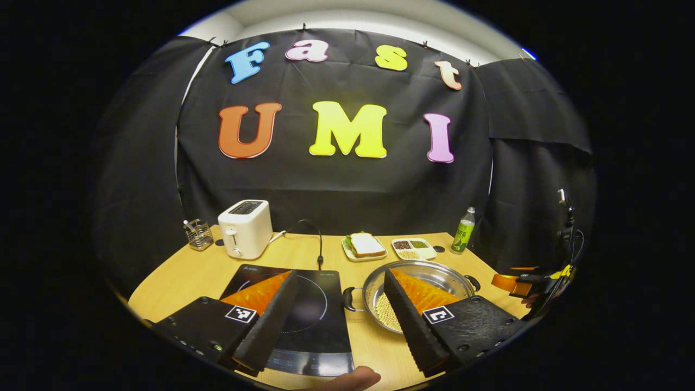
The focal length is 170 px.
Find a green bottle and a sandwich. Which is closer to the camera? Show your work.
Green bottle: at (467, 224), depth: about 51.3 cm
Sandwich: at (365, 246), depth: about 57.9 cm
Depths: 51.3 < 57.9
Closer: green bottle
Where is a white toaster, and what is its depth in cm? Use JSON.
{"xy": [245, 219], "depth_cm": 44.8}
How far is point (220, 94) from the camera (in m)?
0.570
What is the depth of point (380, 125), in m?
0.752
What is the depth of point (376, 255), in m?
0.550
